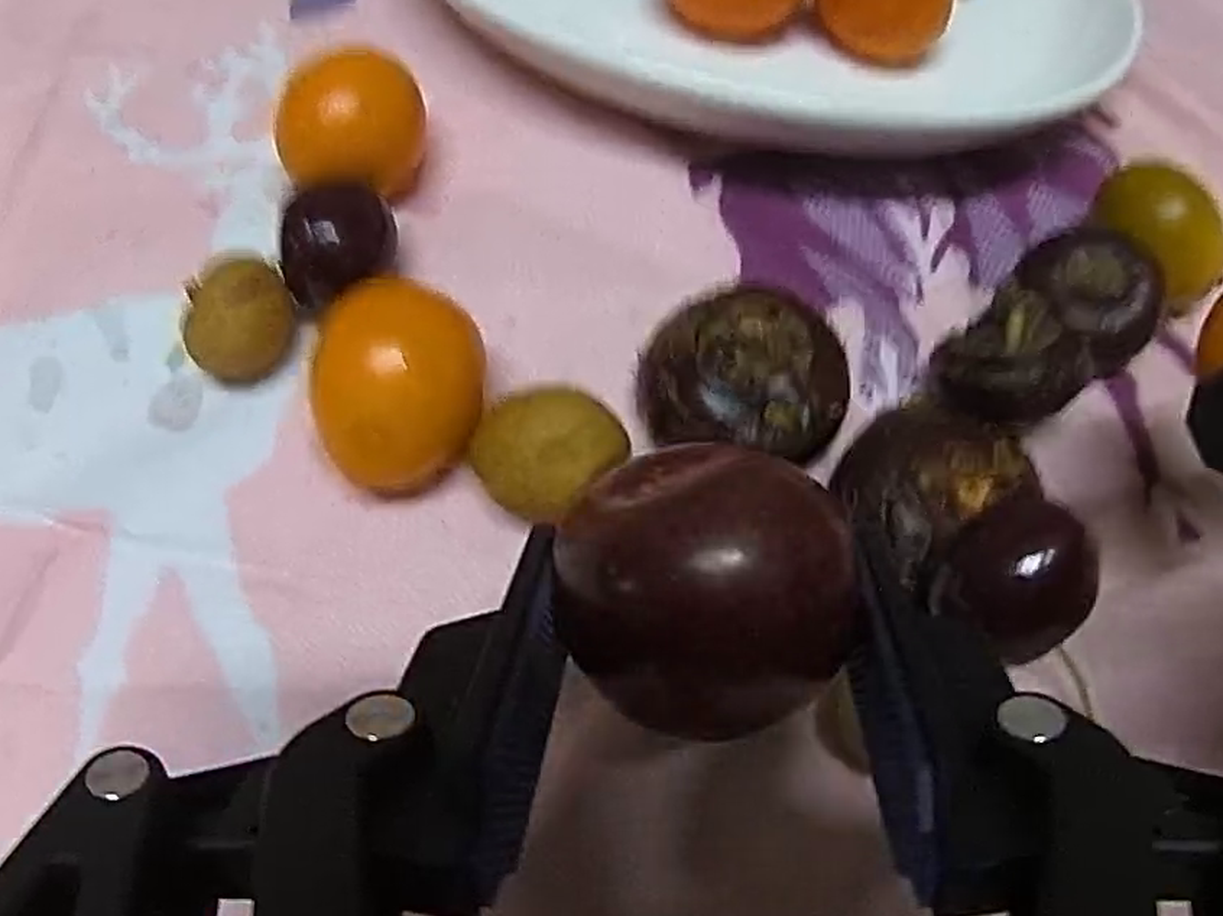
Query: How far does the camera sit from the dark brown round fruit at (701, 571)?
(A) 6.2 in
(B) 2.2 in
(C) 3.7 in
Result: (C)
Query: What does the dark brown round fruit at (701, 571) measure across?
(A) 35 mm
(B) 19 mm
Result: (A)
